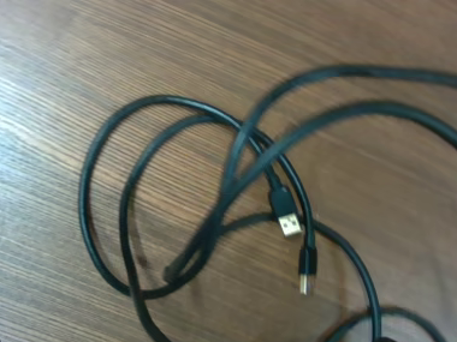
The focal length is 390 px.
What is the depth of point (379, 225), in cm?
28.0
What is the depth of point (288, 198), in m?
0.26
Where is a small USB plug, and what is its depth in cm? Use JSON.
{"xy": [279, 197], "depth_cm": 25.9}
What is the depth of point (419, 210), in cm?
28.5
